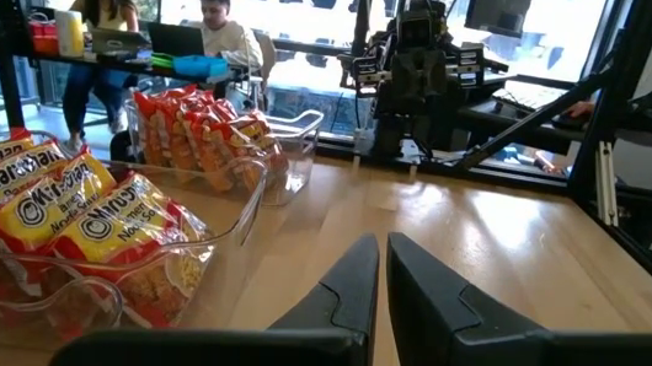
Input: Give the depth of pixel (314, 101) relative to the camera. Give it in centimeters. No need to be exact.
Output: roughly 336 centimeters
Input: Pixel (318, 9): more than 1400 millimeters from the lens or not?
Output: yep
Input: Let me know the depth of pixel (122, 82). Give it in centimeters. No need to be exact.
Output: roughly 280 centimeters
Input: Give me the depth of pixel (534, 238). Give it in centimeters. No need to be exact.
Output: roughly 54 centimeters
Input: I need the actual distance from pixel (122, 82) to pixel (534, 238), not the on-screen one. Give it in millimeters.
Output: roughly 2934 millimeters
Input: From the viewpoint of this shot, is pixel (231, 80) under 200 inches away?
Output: yep
